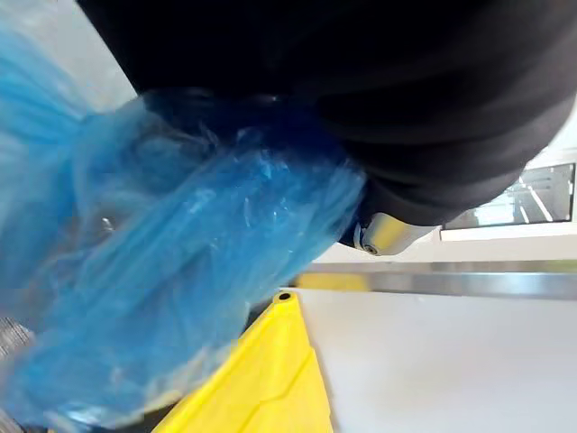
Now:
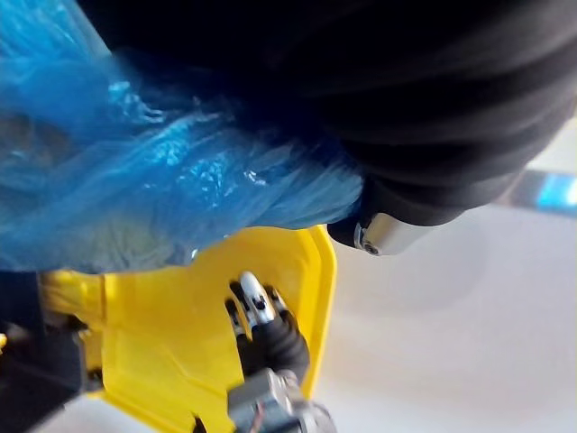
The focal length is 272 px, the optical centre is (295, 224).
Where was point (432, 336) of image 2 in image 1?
out of view
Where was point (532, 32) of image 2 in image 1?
on the gripper
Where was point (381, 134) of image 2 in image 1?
on the gripper
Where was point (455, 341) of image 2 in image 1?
out of view
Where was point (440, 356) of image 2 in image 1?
out of view
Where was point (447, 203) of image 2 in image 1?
on the gripper
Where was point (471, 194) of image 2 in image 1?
on the gripper
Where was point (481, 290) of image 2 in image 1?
out of view
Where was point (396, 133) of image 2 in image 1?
on the gripper
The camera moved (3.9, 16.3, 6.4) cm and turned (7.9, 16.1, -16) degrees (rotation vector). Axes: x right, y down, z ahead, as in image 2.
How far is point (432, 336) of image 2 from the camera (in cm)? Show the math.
Match in image 1: out of view, so can't triangulate
Depth by eye ≈ 26.5 cm
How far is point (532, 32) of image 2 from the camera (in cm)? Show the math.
Match in image 1: it moves with the camera, so can't triangulate
Depth by eye ≈ 4.2 cm
